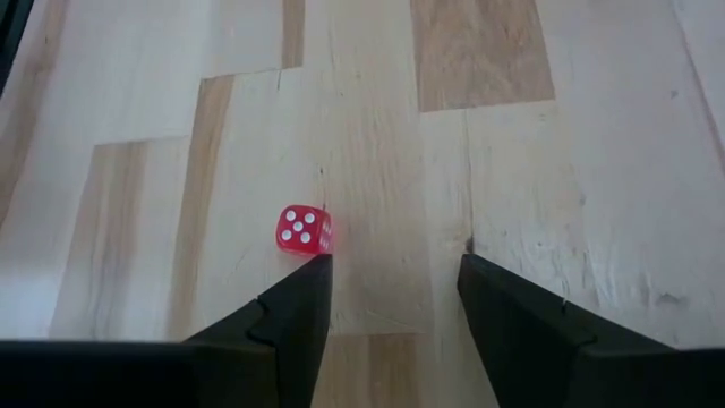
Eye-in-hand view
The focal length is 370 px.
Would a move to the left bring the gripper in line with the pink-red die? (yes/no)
yes
